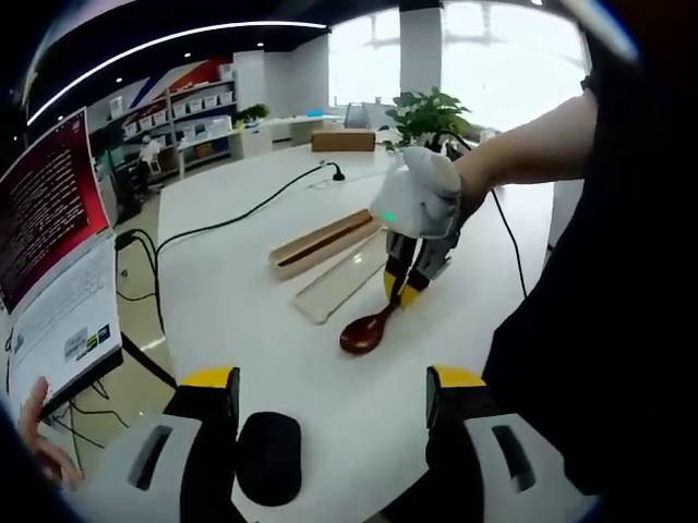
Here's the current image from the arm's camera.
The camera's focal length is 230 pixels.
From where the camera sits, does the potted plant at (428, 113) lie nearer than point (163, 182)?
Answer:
Yes.
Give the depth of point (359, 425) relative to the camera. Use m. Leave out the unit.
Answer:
0.182
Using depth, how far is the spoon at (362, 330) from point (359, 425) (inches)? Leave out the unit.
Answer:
4.2
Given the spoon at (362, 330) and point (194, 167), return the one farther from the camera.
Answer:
point (194, 167)
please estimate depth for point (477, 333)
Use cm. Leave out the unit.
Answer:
25.4
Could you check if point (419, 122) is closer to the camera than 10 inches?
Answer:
No.
